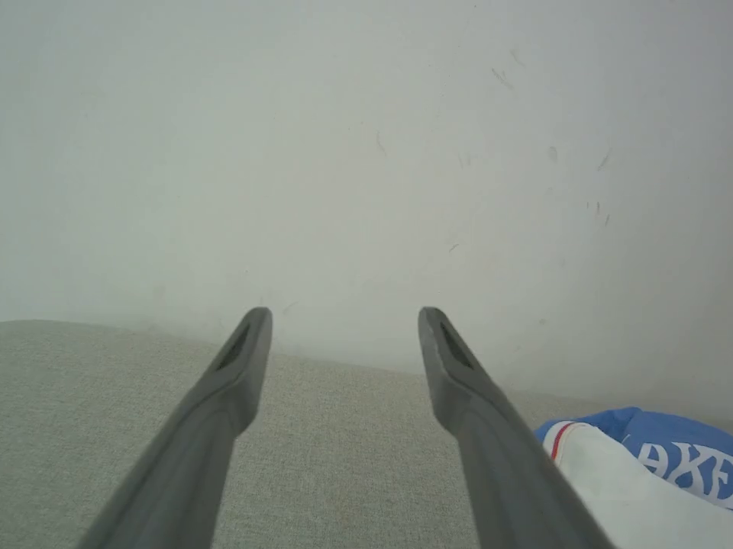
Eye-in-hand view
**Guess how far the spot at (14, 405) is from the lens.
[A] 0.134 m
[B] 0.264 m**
[B]

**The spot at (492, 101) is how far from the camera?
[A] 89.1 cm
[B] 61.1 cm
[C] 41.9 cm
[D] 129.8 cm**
[C]

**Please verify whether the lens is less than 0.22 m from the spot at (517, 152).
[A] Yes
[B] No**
[B]

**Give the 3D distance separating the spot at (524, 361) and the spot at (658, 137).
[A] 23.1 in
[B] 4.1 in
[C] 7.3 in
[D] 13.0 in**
[D]

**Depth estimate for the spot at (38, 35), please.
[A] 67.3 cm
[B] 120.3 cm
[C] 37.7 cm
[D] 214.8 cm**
[C]

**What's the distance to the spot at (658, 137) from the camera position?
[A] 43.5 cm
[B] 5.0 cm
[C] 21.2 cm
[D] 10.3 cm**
[A]

